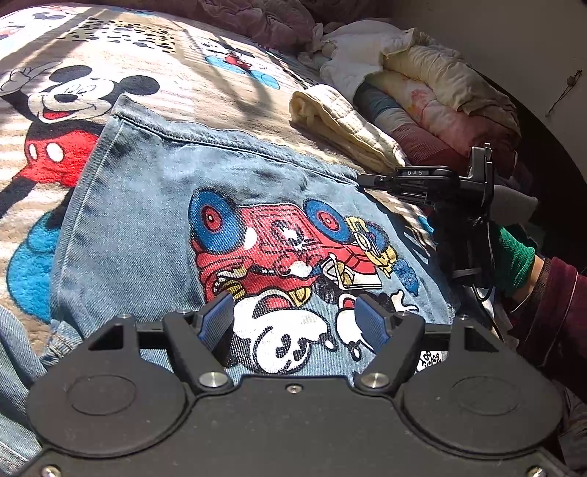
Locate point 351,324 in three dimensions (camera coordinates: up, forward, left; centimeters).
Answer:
(-6.2, 18.4, -4.0)

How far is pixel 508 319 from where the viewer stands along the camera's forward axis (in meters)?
0.417

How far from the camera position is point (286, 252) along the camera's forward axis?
0.198m

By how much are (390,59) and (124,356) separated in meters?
1.021

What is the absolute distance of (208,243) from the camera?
0.539ft

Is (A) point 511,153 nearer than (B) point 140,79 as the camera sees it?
No

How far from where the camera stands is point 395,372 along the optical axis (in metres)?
0.061

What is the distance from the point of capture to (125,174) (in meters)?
0.160

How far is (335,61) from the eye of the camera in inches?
36.65

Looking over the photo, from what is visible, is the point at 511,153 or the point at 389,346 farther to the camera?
the point at 511,153

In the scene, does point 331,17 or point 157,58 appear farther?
point 331,17

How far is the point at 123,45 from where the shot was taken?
1.075 feet

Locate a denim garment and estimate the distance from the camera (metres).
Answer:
[147, 220], 0.150 metres

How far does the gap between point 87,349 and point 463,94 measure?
867 mm

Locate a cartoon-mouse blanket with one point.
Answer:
(55, 92)

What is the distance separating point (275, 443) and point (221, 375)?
2.5cm

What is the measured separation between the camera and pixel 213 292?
0.478ft

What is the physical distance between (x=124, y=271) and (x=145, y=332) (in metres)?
0.056

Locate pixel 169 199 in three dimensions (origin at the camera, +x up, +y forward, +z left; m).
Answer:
(0.025, 0.170, 0.084)
